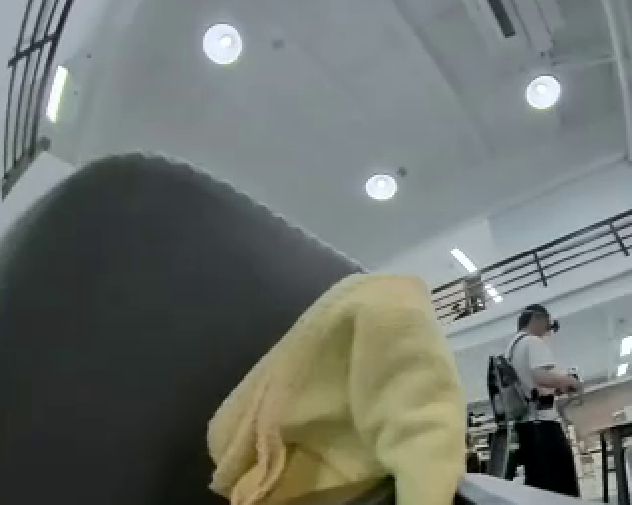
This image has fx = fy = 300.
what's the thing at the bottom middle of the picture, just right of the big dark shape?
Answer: a bunched-up cloth
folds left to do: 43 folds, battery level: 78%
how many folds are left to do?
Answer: there are 43 folds left to do.
Tell me the distance from the camera to the point at (318, 225). I need it in feet. Just the number.
Answer: 24.9
What's the 3D distance the point at (607, 160) to the balcony railing @ (585, 243) in feet? Just the number.
Answer: 6.1
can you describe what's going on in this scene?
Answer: the camera is looking up in a big indoor space with a white ceiling, round lights and railings on an upper level. a large dark grey shape fills the left side, with a crumpled yellow cloth beside it. over on the right, someone in a white t-shirt with a backpack and something worn on their head stands by a table.
Depth reading at the point at (575, 207) in feet? Just the number.
Answer: 13.1
The balcony railing @ (585, 243) is how far from the camera in feet? Just the number.
Answer: 11.4
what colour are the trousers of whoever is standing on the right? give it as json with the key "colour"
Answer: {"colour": "black"}
